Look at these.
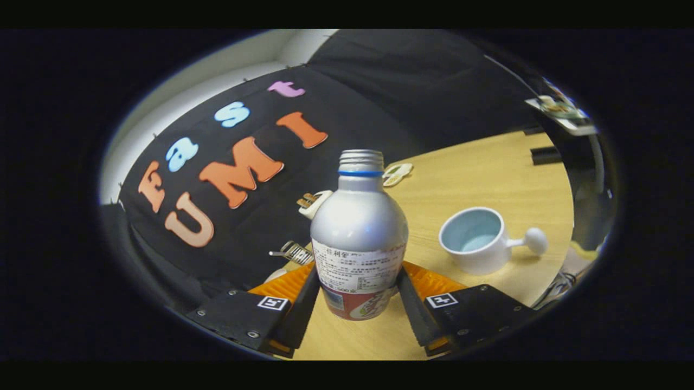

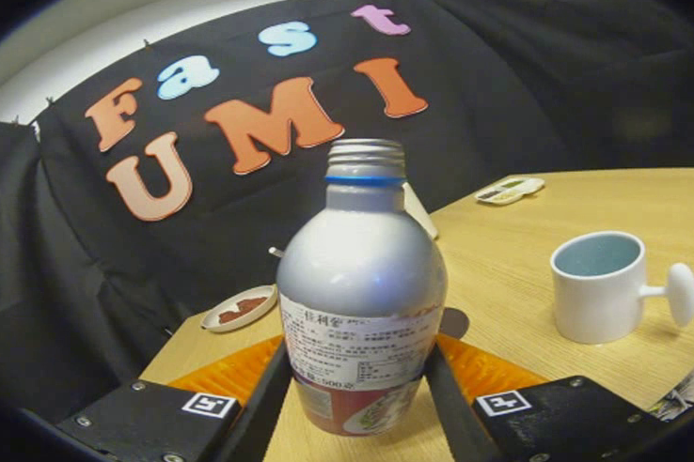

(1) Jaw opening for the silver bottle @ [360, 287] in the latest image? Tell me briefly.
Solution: Something like 5.7 cm.
